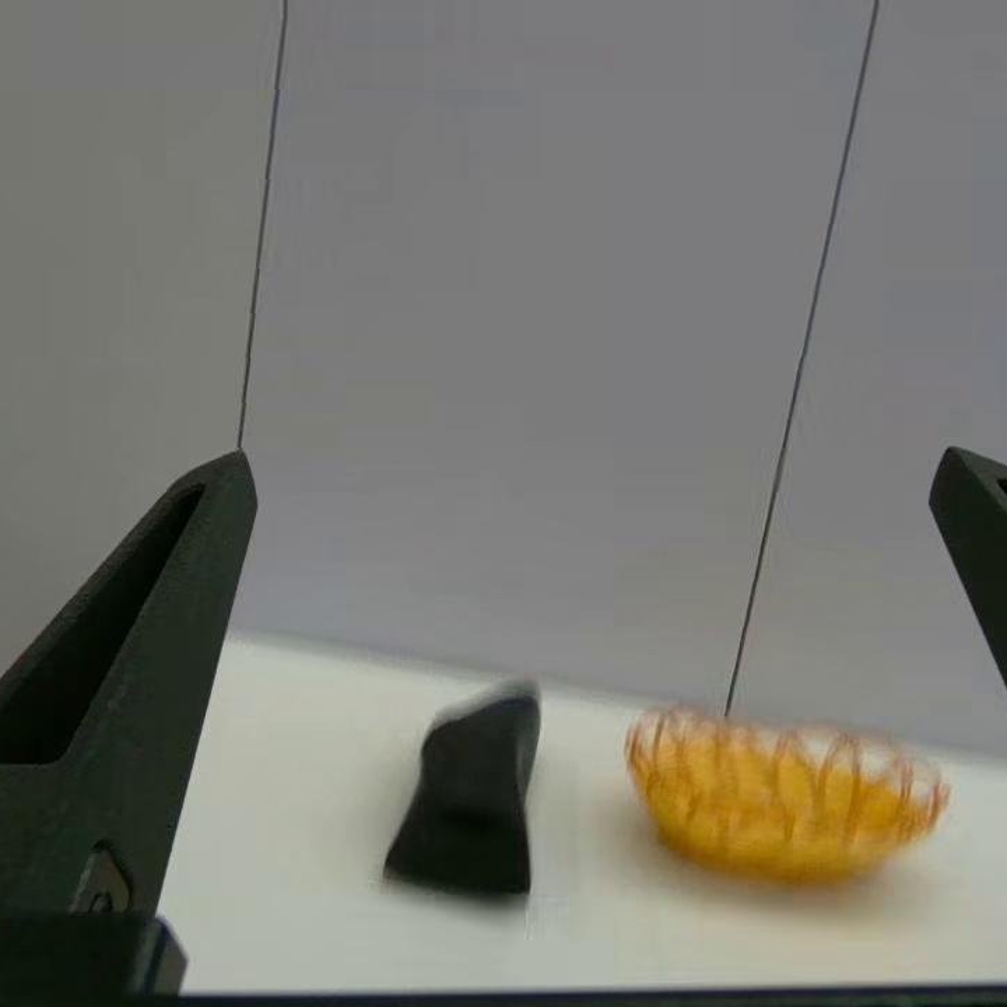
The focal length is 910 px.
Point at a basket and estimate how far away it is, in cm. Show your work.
Position in the image: (785, 793)
Opposite edges: (634, 785), (938, 823)
Size in the image = √((938 - 634)² + (823 - 785)²) = 306 px
True size ≈ 16.6 cm
Distance = focal length × true size / size in the image = 910 × 16.6 / 306 = 49.4 cm
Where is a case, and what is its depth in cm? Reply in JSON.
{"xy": [473, 809], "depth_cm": 44.0}
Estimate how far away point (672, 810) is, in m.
0.471
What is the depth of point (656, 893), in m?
0.460
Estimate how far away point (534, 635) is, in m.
0.702
